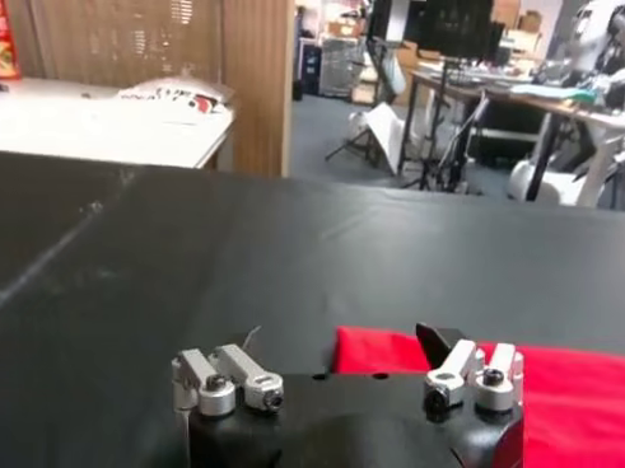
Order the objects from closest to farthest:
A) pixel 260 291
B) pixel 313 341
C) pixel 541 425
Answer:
1. pixel 541 425
2. pixel 313 341
3. pixel 260 291

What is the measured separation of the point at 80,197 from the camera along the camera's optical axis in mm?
461

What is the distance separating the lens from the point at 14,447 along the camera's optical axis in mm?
202

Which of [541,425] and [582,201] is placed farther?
[582,201]

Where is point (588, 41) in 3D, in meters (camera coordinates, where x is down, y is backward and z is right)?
(-1.134, -2.395, 1.627)

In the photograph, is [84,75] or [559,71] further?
[559,71]

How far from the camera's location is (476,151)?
12.614 ft

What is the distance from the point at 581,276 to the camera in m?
0.412

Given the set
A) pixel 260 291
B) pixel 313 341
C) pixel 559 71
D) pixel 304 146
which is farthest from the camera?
pixel 304 146

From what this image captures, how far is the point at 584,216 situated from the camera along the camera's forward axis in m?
0.558

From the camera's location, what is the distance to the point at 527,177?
2763mm

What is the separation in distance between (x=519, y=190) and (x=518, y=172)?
0.414 ft

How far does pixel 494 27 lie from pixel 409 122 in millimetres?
1324

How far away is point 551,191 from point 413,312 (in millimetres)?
2615

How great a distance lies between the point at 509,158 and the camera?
12.333ft

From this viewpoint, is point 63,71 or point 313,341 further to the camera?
point 63,71

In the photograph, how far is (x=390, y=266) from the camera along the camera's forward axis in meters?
0.394

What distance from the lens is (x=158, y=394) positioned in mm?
238

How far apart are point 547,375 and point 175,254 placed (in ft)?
1.001

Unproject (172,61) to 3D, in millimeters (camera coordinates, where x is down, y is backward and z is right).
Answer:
(-504, -1234, -409)

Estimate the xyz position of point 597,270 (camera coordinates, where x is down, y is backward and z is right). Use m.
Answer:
(0.038, -0.429, 0.301)

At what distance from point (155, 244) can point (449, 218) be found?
1.107ft

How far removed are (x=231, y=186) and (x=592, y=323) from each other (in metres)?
0.412
